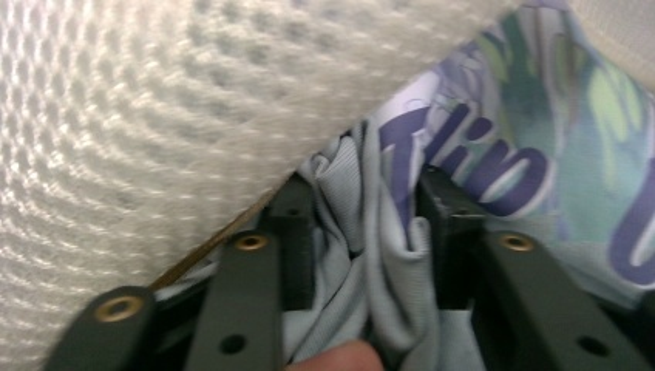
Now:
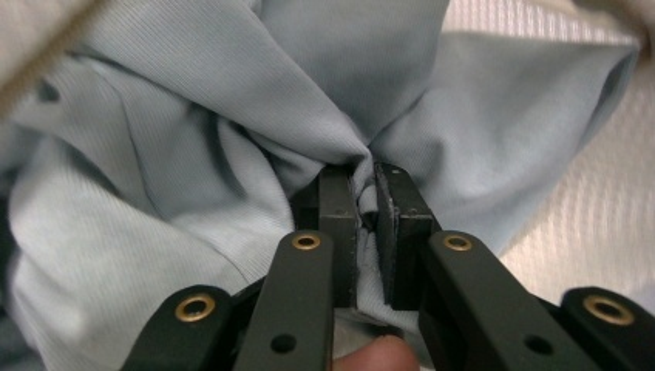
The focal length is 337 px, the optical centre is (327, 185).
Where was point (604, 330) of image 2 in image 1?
on the gripper
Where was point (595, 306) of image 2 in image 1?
on the gripper
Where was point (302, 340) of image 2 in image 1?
on the gripper
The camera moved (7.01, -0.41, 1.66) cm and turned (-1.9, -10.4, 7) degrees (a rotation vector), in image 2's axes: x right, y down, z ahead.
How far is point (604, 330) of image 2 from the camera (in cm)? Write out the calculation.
In image 1: it moves with the camera, so can't triangulate
Depth ≈ 5.1 cm
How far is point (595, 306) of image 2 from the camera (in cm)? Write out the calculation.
In image 1: it moves with the camera, so can't triangulate
Depth ≈ 5.6 cm
